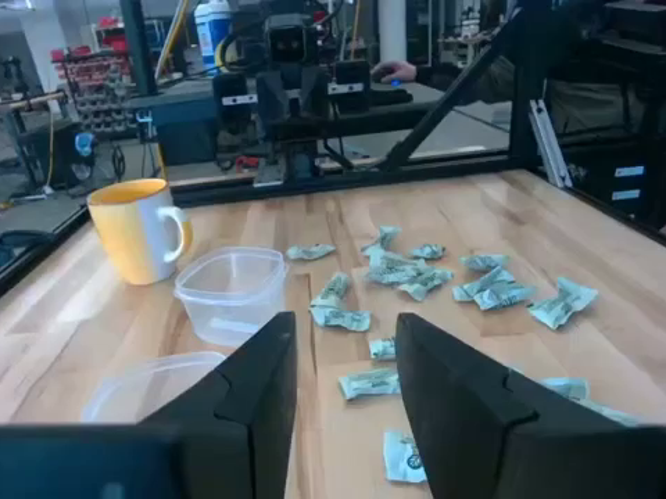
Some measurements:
Depth estimate for the point at <577, 318>, please. [m] Digits only.

0.300

The point at <577, 318> is how far from the point at <81, 232> (m)? Digits only.

0.481

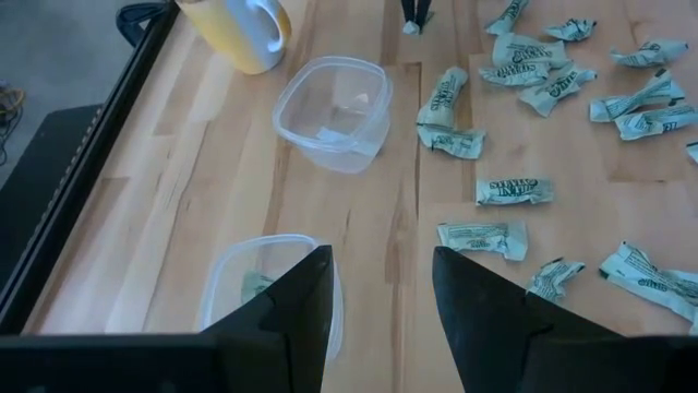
Depth estimate for the point at <49, 40>, please. [m] Digits only.

2.574

The point at <49, 40> is how far from the point at <361, 86> (m)? Digits only.

3.337

